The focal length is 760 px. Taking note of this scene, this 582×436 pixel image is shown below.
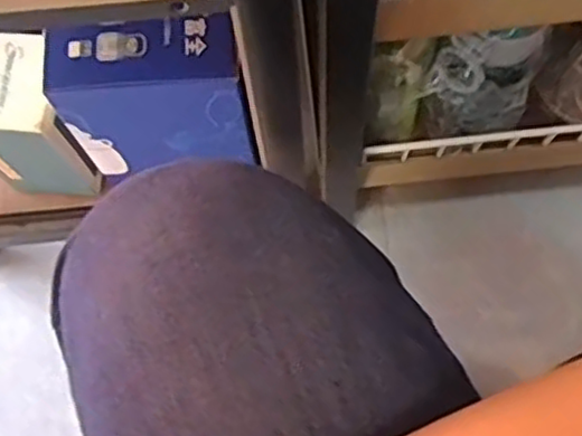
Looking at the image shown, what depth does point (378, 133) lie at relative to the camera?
0.687 m

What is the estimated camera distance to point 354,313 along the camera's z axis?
24.8 cm

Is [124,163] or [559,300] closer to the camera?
[124,163]

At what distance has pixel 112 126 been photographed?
565 mm

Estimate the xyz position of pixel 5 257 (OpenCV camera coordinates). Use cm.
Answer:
(-30.5, 4.2, 81.1)

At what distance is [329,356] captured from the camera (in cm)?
24.1

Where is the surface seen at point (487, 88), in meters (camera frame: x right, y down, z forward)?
(0.152, -0.100, 0.581)

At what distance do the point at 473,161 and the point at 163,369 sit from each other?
1.725 feet

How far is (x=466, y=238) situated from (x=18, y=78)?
45.9 cm

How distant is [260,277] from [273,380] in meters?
0.032

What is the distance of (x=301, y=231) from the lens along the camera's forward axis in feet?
0.835

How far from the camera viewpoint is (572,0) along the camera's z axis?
444 mm

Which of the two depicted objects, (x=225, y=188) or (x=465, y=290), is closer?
(x=225, y=188)

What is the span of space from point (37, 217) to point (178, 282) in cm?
51.3

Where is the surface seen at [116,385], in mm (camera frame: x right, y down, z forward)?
(-56, 54, 243)

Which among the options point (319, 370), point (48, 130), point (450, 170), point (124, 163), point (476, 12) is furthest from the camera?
point (450, 170)

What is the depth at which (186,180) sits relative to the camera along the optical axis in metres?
0.268

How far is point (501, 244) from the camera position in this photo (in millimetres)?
783

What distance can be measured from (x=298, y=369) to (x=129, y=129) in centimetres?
37.6

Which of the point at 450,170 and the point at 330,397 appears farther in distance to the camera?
the point at 450,170

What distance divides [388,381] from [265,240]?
0.062m

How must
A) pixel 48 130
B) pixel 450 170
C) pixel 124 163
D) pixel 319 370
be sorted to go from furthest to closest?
pixel 450 170 > pixel 124 163 > pixel 48 130 > pixel 319 370

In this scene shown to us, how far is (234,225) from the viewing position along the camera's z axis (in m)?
0.250
